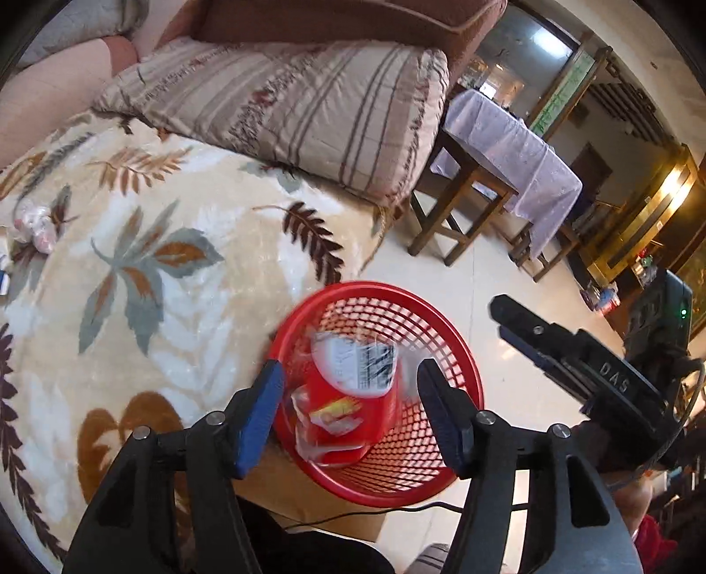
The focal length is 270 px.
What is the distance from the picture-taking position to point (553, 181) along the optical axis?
124.0 centimetres

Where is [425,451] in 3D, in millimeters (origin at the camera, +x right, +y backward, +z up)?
(66, -210, -142)

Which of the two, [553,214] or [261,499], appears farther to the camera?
[553,214]

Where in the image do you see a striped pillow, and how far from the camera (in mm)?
(282,106), 336 mm

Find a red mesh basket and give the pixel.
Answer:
(445, 340)

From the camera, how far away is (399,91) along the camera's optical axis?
31.7cm

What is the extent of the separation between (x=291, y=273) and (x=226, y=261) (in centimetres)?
6.5

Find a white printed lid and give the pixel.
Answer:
(353, 384)

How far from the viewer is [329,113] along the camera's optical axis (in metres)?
0.329

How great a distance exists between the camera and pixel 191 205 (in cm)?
25.2

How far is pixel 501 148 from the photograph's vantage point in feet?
4.102

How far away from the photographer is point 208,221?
0.814 ft

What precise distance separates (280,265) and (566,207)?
1.857m

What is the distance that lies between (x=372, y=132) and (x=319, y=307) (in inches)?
10.07

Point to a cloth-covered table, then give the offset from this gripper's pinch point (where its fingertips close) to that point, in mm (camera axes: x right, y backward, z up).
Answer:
[512, 150], offset (944, -1100, 878)

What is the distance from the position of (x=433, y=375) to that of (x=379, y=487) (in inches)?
5.62

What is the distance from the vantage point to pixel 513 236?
6.239 feet

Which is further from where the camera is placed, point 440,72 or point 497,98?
point 497,98

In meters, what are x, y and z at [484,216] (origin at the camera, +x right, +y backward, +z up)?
(0.552, -1.000, 0.324)

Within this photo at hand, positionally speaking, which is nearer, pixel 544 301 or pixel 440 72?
pixel 440 72

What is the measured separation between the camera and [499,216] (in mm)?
2075
